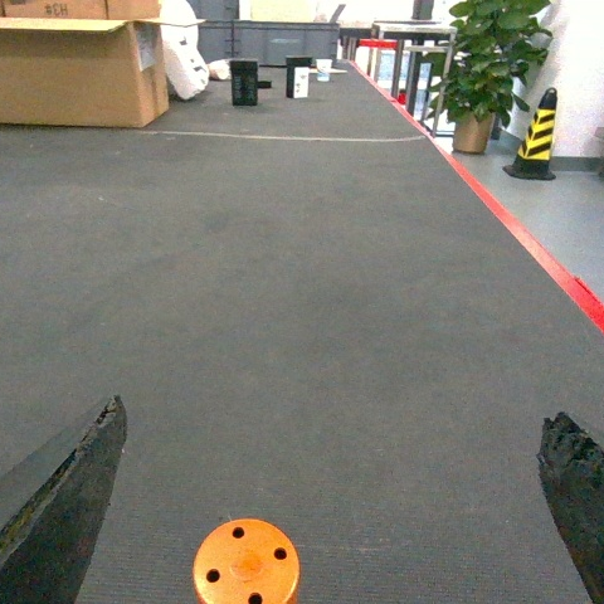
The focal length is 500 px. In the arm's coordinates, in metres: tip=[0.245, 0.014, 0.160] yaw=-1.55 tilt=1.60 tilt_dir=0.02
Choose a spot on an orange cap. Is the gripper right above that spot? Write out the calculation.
Orange cap: pixel (247, 561)
Spot straight below the gripper: below the picture
Gap right in the picture ≈ -0.015 m
Gap up in the picture ≈ 0.062 m
Picture right, in the arm's axes = (cos(yaw), sin(yaw)) = (cos(-1.55), sin(-1.55)) = (0.021, -1.000)
Picture up, in the arm's axes = (-sin(yaw), cos(yaw)) = (1.000, 0.021)
Move = gap right × picture right + gap up × picture up = -0.015 × (0.021, -1.000) + 0.062 × (1.000, 0.021) = (0.062, 0.016) m
Goal = tip + move = (0.245, 0.014) + (0.062, 0.016) = (0.307, 0.030) m
Distance to move = √(0.062² + 0.016²) = 0.064 m
Lined up (within 0.02 m)? 0.064 ≥ 0.02, so no
